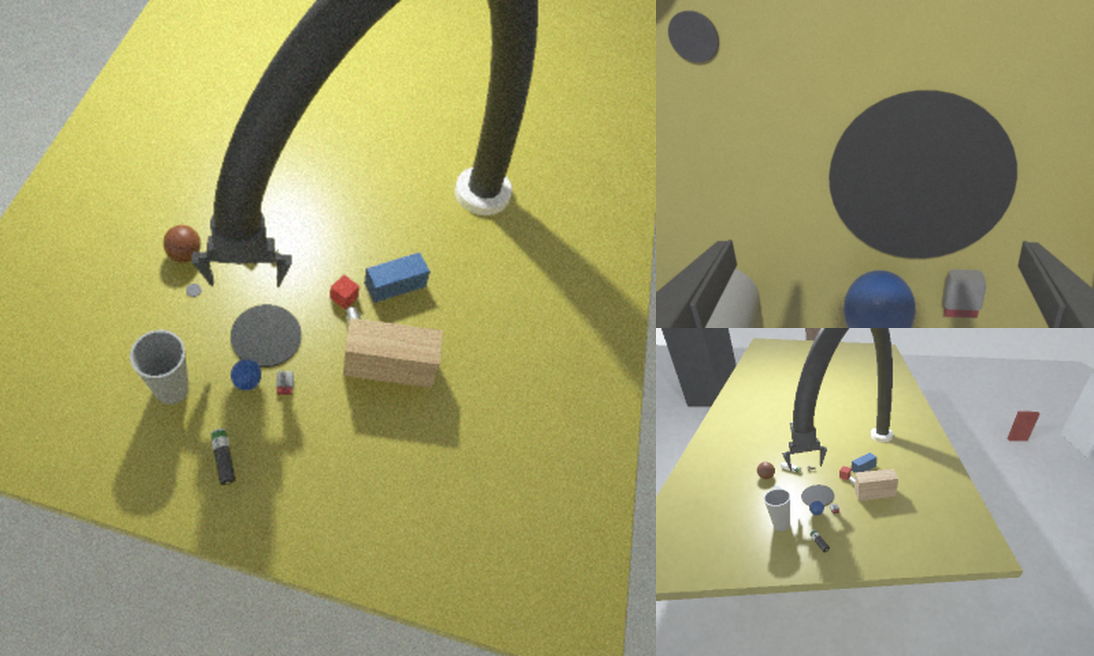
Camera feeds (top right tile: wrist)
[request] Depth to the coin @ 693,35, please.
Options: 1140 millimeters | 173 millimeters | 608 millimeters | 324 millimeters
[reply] 173 millimeters
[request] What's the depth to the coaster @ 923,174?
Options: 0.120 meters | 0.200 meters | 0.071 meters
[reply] 0.200 meters
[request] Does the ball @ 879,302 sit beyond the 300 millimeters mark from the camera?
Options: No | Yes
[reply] No
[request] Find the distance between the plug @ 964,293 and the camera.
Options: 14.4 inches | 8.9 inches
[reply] 8.9 inches
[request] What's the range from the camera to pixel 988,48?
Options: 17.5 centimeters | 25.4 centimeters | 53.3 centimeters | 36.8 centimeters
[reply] 17.5 centimeters
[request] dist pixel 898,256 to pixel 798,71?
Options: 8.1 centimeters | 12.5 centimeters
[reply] 12.5 centimeters
